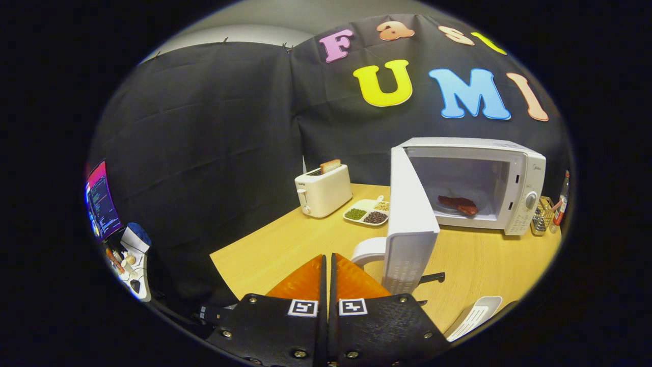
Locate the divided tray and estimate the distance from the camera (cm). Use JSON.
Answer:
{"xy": [368, 212], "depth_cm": 54.1}

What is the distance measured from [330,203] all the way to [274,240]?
238 mm

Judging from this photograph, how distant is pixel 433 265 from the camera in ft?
0.859

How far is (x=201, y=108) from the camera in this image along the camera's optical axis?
52.8 centimetres

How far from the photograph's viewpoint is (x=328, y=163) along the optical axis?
575mm

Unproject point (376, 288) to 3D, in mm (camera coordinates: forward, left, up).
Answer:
(85, -29, -70)

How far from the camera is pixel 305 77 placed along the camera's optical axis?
0.818 m

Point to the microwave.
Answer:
(514, 173)

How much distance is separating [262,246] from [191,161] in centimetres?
56.6

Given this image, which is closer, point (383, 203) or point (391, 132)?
point (383, 203)

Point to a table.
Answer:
(473,259)

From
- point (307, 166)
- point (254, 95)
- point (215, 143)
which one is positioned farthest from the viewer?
point (307, 166)

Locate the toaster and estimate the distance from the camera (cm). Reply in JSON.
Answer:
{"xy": [323, 190], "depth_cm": 54.2}

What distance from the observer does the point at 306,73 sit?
80.0 cm

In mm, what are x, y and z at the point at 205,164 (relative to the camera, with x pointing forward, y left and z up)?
(616, 591, 139)

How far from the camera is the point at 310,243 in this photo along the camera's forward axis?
44.7 centimetres

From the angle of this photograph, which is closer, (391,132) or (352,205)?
(352,205)

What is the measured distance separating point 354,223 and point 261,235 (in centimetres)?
32.0

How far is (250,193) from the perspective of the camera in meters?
0.816

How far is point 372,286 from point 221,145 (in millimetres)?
861

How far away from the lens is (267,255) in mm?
417
